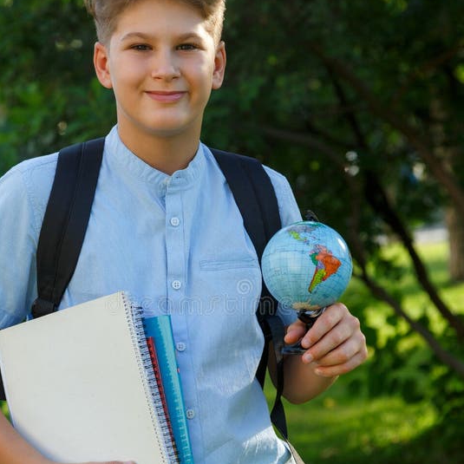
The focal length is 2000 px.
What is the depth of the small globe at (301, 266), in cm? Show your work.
Edges: (306, 220), (306, 313)
Physical span ≈ 11.2 cm
Span in pixels = 313 - 220 = 93 px
Distance = focal length · physical span / span in pixels = 2000 · 11.2 / 93 = 240.9 cm
